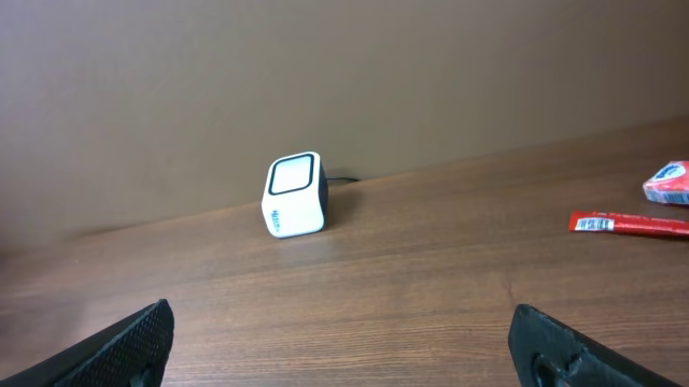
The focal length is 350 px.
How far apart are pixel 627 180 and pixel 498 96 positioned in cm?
21.3

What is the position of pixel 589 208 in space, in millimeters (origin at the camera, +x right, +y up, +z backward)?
(289, -18, -403)

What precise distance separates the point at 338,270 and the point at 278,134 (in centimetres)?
30.2

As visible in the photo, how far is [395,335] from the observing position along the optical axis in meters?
0.32

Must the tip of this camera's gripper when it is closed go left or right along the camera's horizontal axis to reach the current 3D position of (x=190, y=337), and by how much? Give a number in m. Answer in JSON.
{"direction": "left", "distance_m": 0.170}

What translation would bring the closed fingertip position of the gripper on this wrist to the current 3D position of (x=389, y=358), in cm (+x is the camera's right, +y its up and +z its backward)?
(4.1, -10.8, -20.4)

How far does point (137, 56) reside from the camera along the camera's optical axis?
58.6 centimetres

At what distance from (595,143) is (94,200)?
952 millimetres

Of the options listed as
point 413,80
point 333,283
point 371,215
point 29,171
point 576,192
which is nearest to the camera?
point 333,283

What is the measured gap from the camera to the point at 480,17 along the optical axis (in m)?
0.51

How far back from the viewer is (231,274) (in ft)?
1.59

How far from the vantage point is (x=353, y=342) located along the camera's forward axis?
32.4cm

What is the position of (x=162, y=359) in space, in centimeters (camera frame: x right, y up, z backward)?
(-4.7, -4.3, -9.0)

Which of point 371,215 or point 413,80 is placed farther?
point 413,80

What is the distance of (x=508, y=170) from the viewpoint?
0.53 m

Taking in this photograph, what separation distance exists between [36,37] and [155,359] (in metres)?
0.76

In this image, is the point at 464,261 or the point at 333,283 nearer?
the point at 464,261

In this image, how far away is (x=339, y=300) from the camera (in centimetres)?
37.9

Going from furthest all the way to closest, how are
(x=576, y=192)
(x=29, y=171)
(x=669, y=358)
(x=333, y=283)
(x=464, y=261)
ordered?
(x=29, y=171), (x=576, y=192), (x=333, y=283), (x=464, y=261), (x=669, y=358)

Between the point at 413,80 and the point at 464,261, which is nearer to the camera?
the point at 464,261

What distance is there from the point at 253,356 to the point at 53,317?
1.245 feet

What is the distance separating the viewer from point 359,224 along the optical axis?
1.673ft

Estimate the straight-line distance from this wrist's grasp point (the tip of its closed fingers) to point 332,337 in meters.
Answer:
0.26

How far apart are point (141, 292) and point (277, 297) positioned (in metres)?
0.23

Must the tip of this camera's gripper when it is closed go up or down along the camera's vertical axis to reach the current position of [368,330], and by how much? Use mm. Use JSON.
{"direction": "down", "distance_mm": 97}

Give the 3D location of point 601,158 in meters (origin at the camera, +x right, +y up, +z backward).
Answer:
(0.369, 0.049, -0.491)

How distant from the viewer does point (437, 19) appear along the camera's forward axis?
1.682ft
